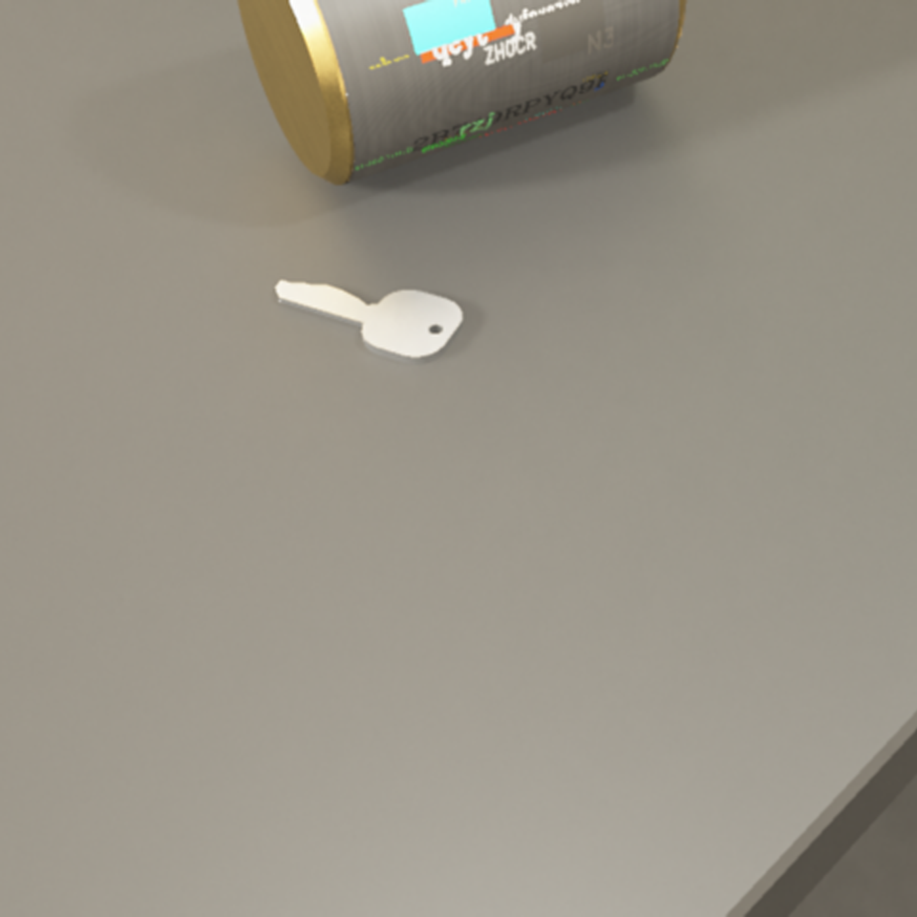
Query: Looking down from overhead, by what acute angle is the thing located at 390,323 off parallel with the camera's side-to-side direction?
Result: 27°
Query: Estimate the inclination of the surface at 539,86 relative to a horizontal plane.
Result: 74°
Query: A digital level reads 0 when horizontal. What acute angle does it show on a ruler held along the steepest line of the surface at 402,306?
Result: 0°
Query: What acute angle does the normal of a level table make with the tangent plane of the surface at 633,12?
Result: 6°
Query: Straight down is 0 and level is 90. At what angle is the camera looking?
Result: 43°
